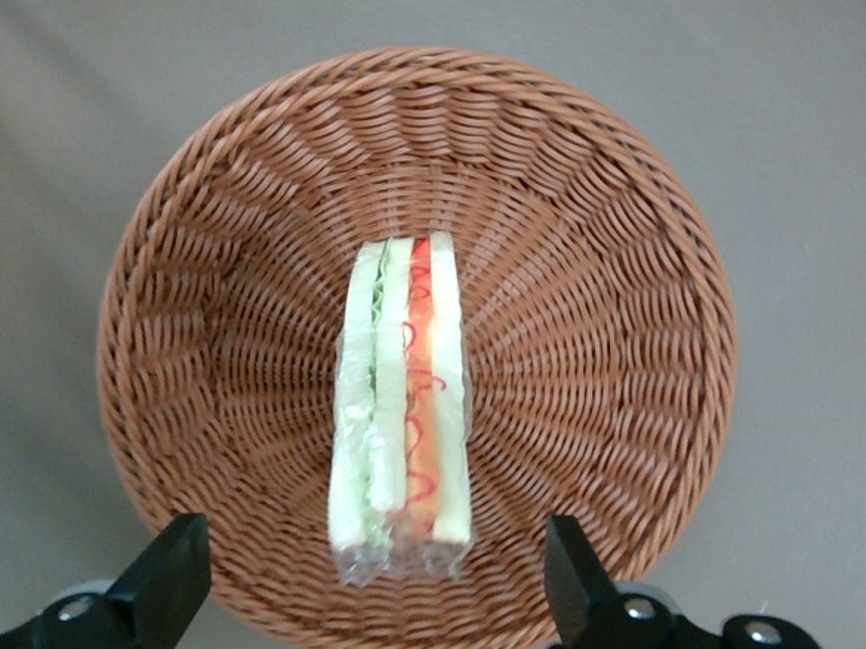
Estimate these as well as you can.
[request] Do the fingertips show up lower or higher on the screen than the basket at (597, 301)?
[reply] lower
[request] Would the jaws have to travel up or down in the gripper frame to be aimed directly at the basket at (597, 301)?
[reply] up
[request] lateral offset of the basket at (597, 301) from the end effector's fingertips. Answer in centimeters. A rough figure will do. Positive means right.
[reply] 10
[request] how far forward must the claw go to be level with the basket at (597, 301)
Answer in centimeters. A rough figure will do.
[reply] 14
